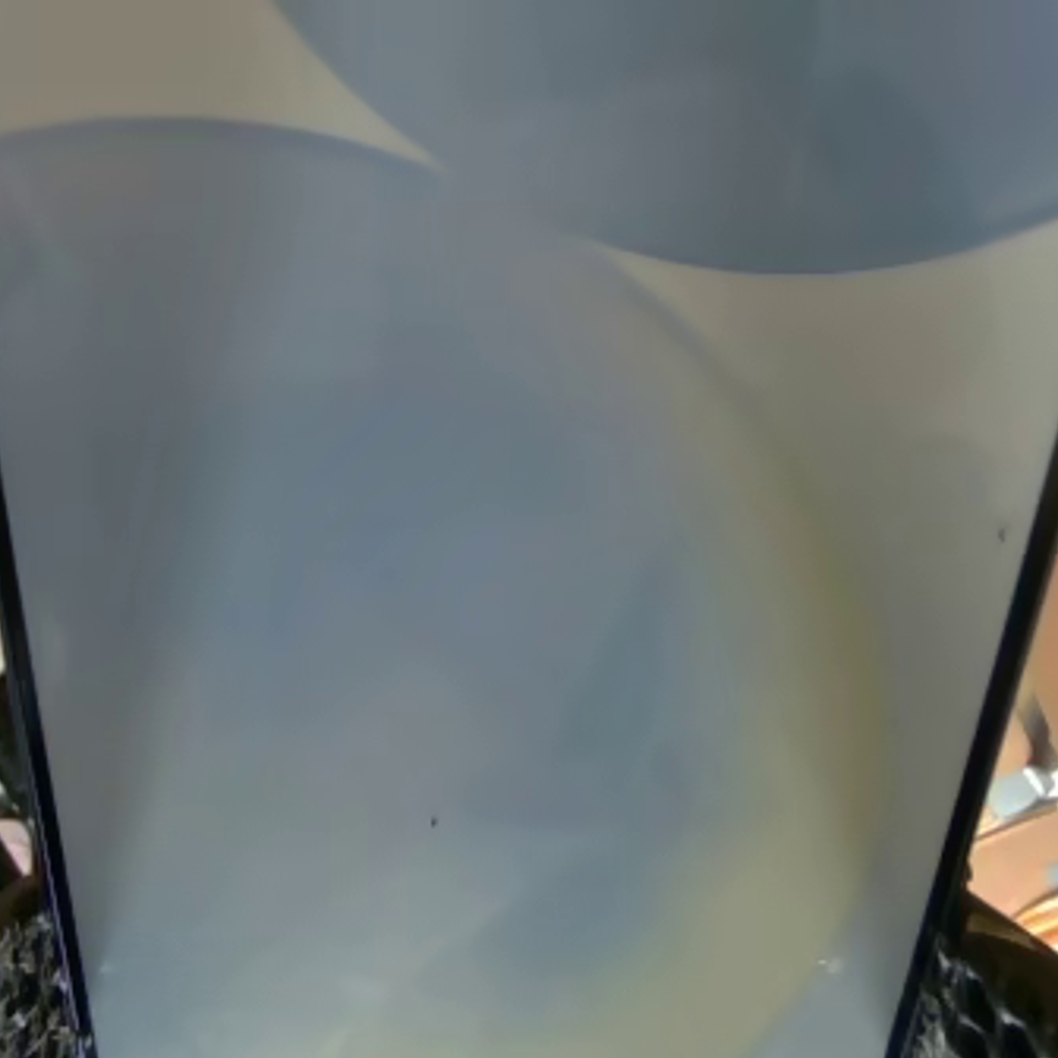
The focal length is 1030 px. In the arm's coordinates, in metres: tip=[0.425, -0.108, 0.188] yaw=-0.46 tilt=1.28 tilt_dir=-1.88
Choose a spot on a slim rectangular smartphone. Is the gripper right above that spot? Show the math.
Slim rectangular smartphone: pixel (530, 325)
Going straight down, the gripper lands at: (500, 930)
Error right in the picture ≈ 0.026 m
Error up in the picture ≈ 0.020 m
Picture right, in the arm's axes = (cos(yaw), sin(yaw)) = (cos(-0.46), sin(-0.46)) = (0.896, -0.444)
Picture up, in the arm's axes = (-sin(yaw), cos(yaw)) = (0.444, 0.896)
Move = error right × picture right + error up × picture up = 0.026 × (0.896, -0.444) + 0.020 × (0.444, 0.896) = (0.032, 0.006) m
Goal = tip + move = (0.425, -0.108) + (0.032, 0.006) = (0.457, -0.102) m
Length of the move = √(0.032² + 0.006²) = 0.033 m
Lined up (within 0.02 m)? 0.033 ≥ 0.02, so no
